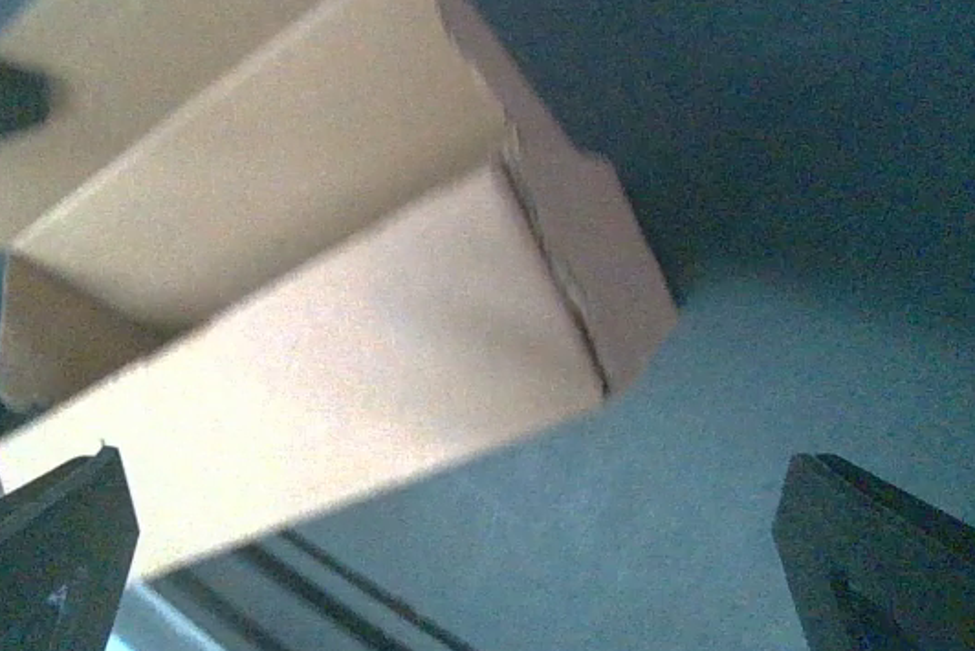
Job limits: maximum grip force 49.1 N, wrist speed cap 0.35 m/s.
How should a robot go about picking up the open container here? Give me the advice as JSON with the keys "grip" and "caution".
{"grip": "pinch one of the upright side walls", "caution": "squeeze gently so the wall doesn't crumple"}

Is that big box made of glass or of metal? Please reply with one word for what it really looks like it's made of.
Cardboard

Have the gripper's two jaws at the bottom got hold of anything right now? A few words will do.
Nothing, the jaws are apart

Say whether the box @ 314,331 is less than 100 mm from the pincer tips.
yes

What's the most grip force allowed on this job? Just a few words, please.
49.1 N at most

